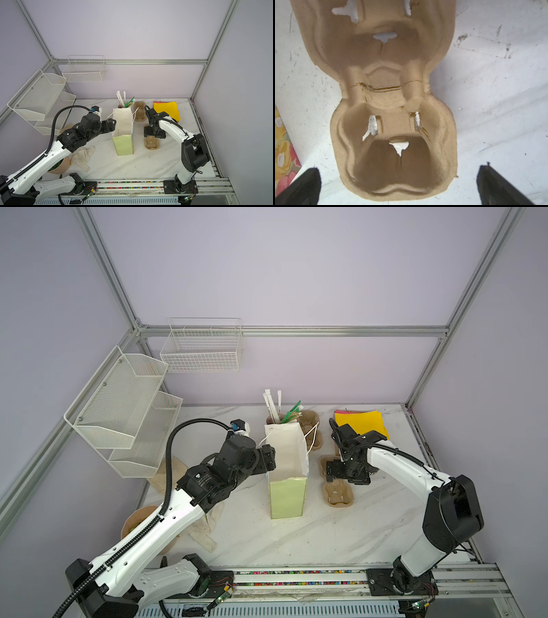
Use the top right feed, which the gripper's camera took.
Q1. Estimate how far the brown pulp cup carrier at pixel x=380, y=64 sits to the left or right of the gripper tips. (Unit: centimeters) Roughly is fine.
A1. left by 1 cm

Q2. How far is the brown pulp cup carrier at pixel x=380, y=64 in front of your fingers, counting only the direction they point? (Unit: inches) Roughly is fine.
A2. 2 in

